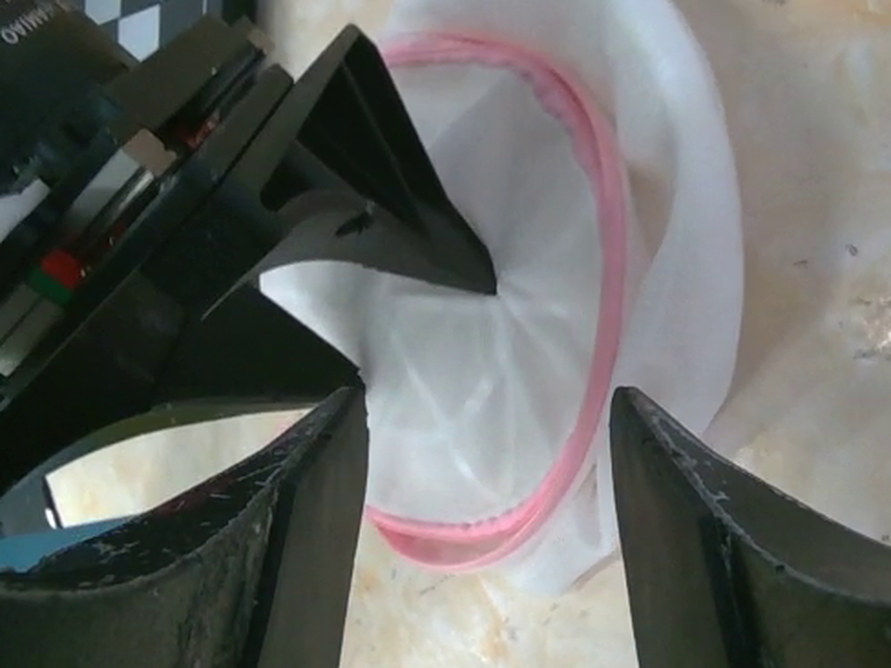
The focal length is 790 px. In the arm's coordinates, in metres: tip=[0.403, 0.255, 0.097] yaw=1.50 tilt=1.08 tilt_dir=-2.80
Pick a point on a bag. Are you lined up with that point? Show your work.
Bag: pixel (545, 55)
Where the gripper would land if lowered vertically: (669, 386)
Error right in the image ≈ -0.028 m
Error up in the image ≈ 0.091 m
Image right, in the arm's axes = (cos(yaw), sin(yaw)) = (cos(1.50), sin(1.50)) = (0.071, 0.997)
Image up, in the arm's axes = (-sin(yaw), cos(yaw)) = (-0.997, 0.071)
Move = error right × image right + error up × image up = -0.028 × (0.071, 0.997) + 0.091 × (-0.997, 0.071) = (-0.093, -0.021) m
Goal = tip + move = (0.403, 0.255) + (-0.093, -0.021) = (0.310, 0.234) m
Distance to move = √((-0.093)² + (-0.021)²) = 0.095 m
Lined up (within 0.02 m)? 0.095 ≥ 0.02, so no
